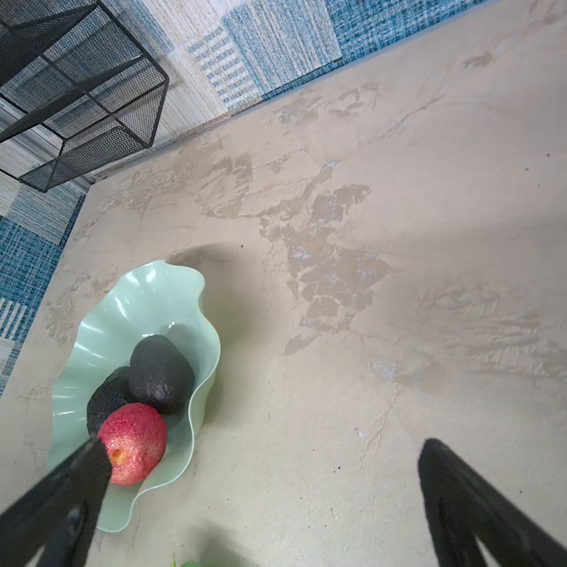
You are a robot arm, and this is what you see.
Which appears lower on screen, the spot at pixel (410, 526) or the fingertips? the spot at pixel (410, 526)
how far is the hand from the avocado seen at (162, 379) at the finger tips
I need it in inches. 9 inches
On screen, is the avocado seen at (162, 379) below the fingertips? no
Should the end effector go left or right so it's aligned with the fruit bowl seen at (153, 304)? left
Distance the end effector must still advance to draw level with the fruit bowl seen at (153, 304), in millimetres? 260 millimetres
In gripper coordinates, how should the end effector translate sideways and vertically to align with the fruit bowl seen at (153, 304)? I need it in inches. left 5 inches; down 4 inches
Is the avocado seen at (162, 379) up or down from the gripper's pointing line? down
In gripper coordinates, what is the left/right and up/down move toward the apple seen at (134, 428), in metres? left 0.10 metres; down 0.13 metres
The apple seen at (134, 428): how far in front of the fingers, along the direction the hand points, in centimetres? 12 centimetres
